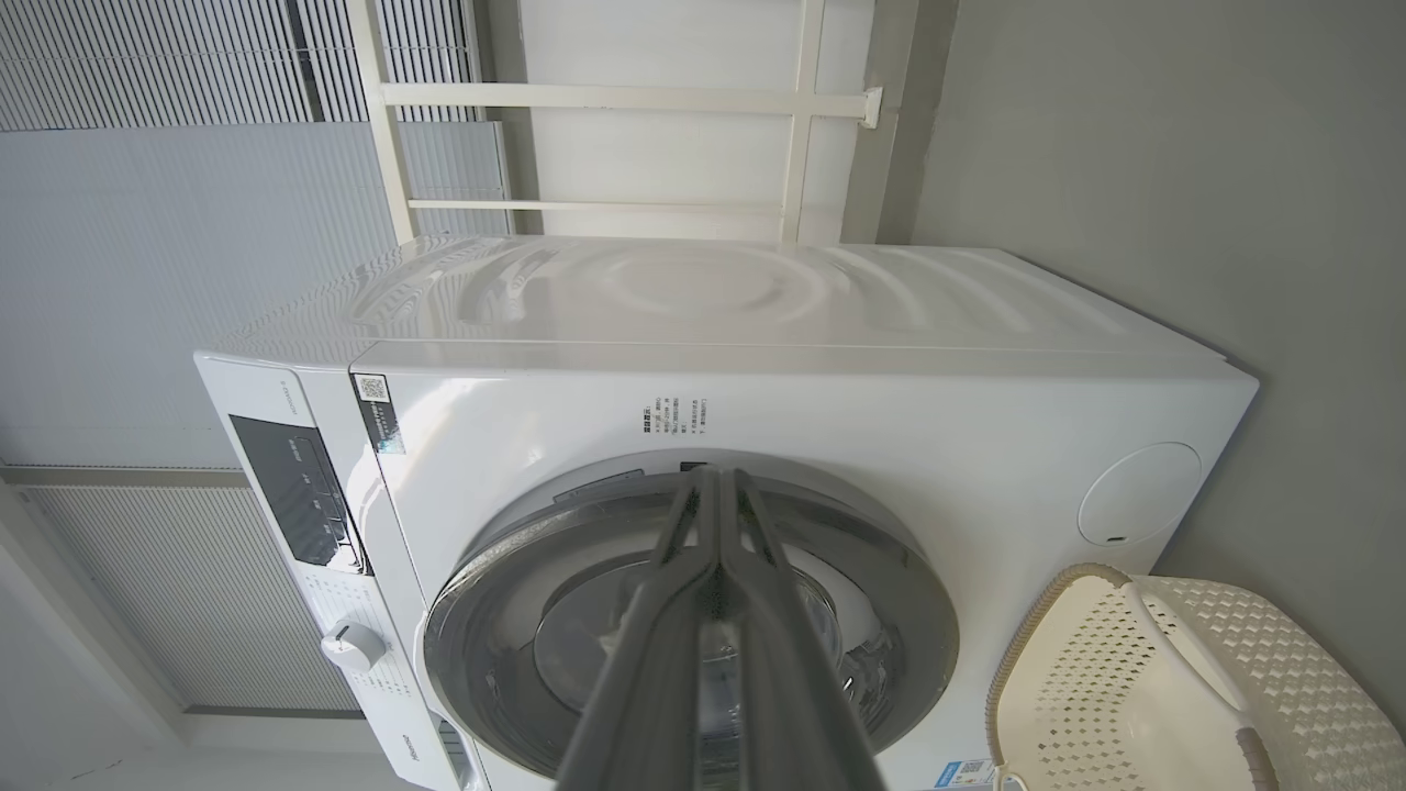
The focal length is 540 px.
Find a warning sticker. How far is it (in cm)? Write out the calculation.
Pixel: (676, 415)
Opposite edges: (643, 416), (707, 416)
Apparent span = 707 - 643 = 64 px
True span ≈ 4.6 cm
Distance from the camera = focal length · true span / apparent span = 540 · 4.6 / 64 = 38.8 cm
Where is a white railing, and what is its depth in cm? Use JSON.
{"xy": [803, 102], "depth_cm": 97.4}
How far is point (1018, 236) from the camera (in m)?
0.718
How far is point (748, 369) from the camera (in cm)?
37.5
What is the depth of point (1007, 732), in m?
0.531
